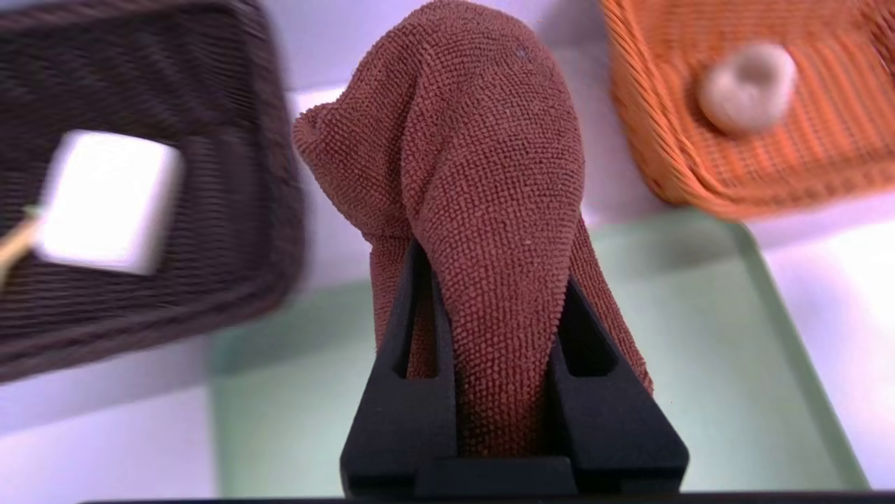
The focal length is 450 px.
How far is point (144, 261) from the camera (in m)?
0.28
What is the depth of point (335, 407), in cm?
29.2
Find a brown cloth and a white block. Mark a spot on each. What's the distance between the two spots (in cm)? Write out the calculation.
Brown cloth: pixel (476, 182), depth ≈ 8.8 cm
White block: pixel (105, 199), depth ≈ 28.0 cm
Difference across the image ≈ 22.1 cm
Depth difference = 28.0 − 8.8 = 19.2 cm
Total distance = √(difference across the image² + depth difference²) = √(22.1² + 19.2²) = 29.3 cm
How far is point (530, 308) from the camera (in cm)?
8.4
